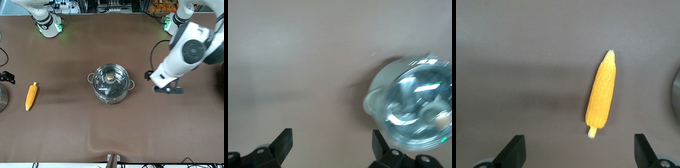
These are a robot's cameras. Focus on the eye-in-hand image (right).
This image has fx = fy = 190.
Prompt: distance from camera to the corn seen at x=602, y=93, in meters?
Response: Estimated at 0.40 meters.

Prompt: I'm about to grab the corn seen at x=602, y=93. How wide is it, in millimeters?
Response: Around 48 millimeters, I'd say.

